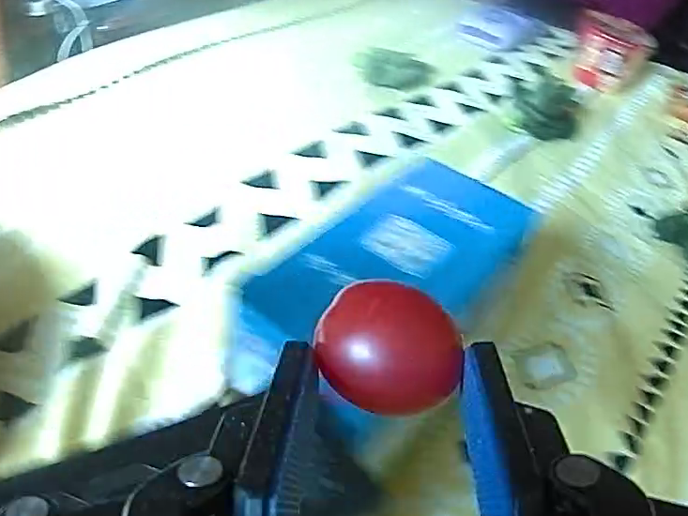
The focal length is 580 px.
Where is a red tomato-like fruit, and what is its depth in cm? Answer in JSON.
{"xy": [387, 346], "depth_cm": 10.9}
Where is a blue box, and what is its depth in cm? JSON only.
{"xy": [438, 232], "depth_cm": 30.1}
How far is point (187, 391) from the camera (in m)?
0.351
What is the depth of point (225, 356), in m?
0.379
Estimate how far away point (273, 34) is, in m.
0.862
